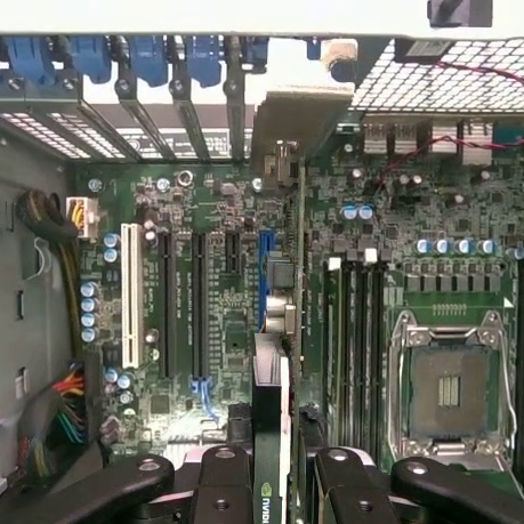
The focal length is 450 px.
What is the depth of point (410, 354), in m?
0.28
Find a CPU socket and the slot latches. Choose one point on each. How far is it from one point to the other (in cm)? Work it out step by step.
CPU socket: at (456, 389), depth ≈ 28.3 cm
Slot latches: at (24, 58), depth ≈ 15.3 cm
Difference in the image plane ≈ 25.3 cm
Depth difference = 28.3 - 15.3 = 13.0 cm
Straight-line distance = √(difference in the image plane² + depth difference²) = √(25.3² + 13.0²) = 28.4 cm
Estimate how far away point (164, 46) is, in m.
0.16
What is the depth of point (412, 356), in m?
0.28
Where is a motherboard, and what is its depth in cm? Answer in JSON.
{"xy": [232, 206], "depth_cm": 27.7}
